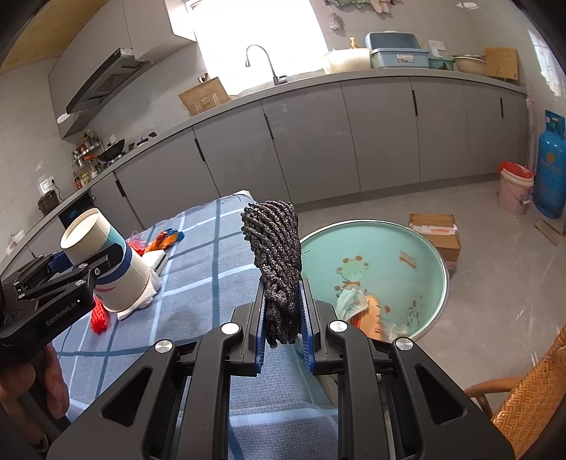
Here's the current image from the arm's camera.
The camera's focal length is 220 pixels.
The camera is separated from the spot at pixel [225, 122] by 107.1 cm.
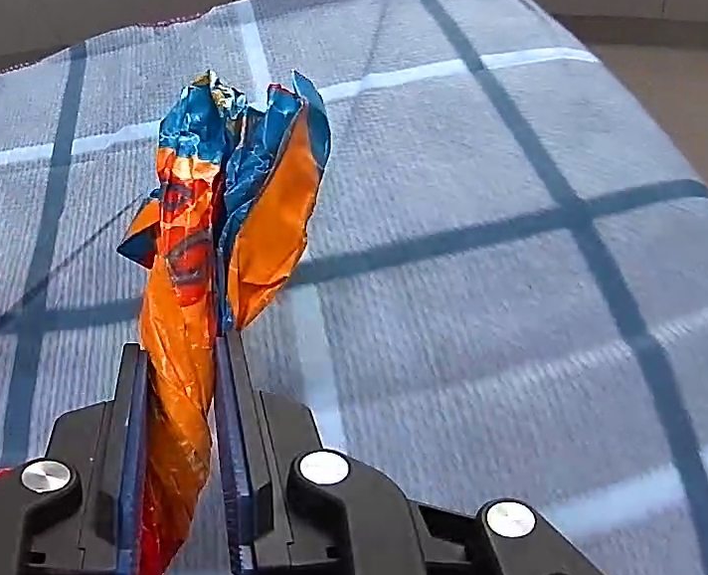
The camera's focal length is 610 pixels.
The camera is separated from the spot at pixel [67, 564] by 6.3 cm.
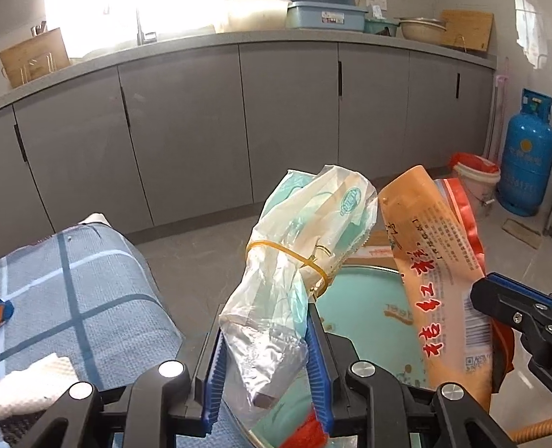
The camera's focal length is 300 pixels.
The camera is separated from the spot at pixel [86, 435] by 4.5 cm.
